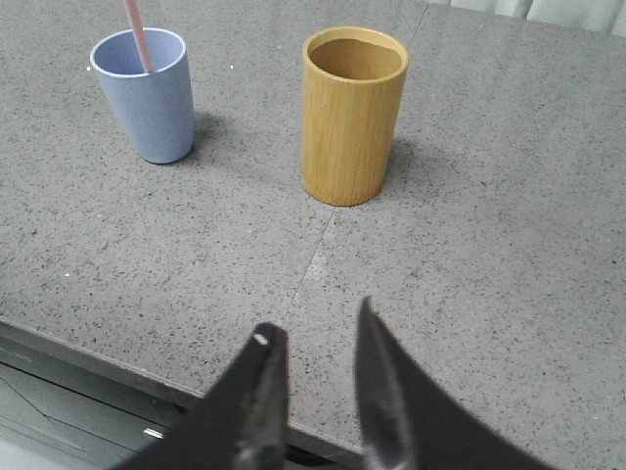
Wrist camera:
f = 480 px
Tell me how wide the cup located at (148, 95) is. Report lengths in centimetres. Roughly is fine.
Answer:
7 cm
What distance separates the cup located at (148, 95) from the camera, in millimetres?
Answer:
401 mm
